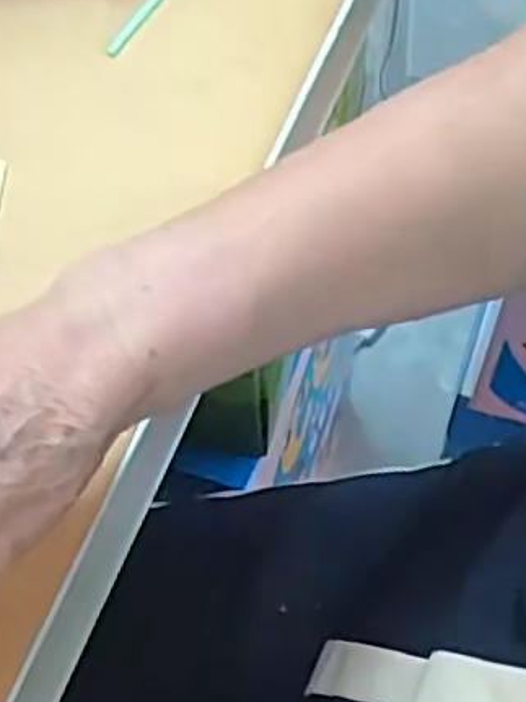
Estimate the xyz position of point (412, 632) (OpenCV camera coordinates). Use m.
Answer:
(0.062, 0.117, 0.385)

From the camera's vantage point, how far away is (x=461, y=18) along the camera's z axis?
1.48 m

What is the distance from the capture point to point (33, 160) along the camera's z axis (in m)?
0.53

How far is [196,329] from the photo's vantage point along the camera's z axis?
11.48 inches

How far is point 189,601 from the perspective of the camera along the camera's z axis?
487 millimetres

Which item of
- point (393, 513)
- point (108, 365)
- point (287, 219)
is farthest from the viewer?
point (393, 513)

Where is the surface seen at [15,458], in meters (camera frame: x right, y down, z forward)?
(-0.071, 0.031, 0.271)

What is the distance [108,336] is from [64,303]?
0.78 inches

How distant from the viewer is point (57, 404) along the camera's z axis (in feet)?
0.91

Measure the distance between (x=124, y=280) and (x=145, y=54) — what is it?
255mm

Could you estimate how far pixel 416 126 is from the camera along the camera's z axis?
33.4 cm

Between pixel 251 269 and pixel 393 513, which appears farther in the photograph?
pixel 393 513

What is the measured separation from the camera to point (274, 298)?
1.011ft

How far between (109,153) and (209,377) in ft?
0.86

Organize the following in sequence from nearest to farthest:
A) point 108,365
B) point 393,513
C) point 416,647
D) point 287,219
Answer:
point 108,365, point 287,219, point 416,647, point 393,513

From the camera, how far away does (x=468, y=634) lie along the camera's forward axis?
34.2cm

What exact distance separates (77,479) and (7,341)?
0.156 ft

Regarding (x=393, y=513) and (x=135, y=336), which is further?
(x=393, y=513)

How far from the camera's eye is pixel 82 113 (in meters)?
0.52

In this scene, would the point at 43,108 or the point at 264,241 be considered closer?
the point at 264,241

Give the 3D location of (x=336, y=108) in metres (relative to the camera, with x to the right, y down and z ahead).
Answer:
(0.048, -0.158, 0.619)

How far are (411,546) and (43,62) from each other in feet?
1.04
